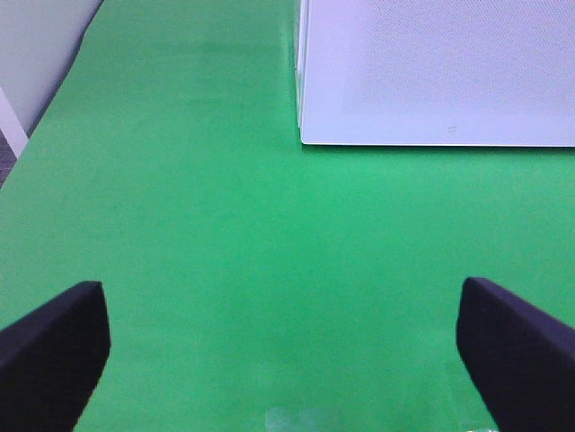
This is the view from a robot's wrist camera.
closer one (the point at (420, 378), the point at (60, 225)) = the point at (420, 378)
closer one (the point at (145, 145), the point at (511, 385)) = the point at (511, 385)
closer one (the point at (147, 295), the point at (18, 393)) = the point at (18, 393)
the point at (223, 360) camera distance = 358 millimetres
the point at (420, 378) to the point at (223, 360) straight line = 156 millimetres
